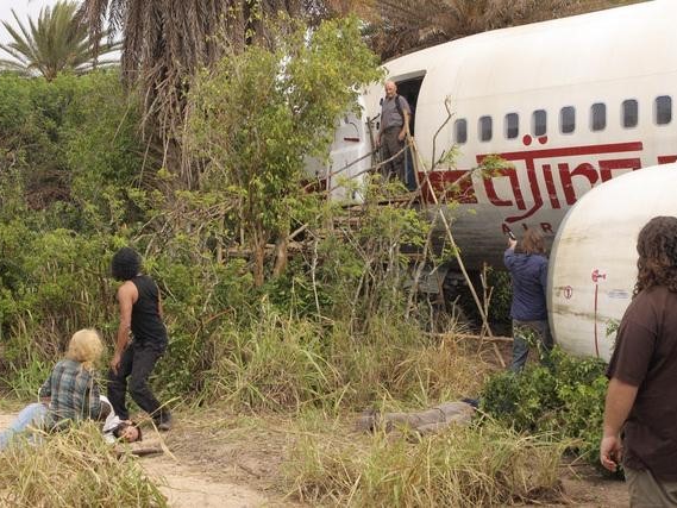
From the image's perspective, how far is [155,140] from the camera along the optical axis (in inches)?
737

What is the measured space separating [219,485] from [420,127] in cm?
907

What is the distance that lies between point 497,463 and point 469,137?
28.0 feet

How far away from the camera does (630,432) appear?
4573mm

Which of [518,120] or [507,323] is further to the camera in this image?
[507,323]

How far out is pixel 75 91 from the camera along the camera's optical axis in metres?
26.8

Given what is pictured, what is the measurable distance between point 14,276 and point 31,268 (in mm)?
567

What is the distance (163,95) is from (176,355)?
26.3ft

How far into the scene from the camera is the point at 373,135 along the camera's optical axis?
16014 mm

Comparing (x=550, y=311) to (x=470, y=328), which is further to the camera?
(x=470, y=328)

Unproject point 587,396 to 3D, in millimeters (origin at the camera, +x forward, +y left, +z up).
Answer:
(8398, -2064, -1185)

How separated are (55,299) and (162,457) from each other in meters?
4.05

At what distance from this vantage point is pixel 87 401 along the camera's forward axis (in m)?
8.31

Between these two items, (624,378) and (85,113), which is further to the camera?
(85,113)

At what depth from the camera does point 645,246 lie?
184 inches

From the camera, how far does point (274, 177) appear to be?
12.5m

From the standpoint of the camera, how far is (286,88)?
1285cm

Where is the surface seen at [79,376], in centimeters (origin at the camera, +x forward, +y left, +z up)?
(827, 212, -100)

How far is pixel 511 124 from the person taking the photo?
14428 millimetres

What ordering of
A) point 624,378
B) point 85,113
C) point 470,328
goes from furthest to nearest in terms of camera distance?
point 85,113 → point 470,328 → point 624,378

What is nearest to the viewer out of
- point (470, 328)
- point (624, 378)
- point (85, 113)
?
point (624, 378)

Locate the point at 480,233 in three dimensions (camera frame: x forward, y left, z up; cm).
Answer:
(1538, -215, 31)

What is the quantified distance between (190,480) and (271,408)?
2.25 meters
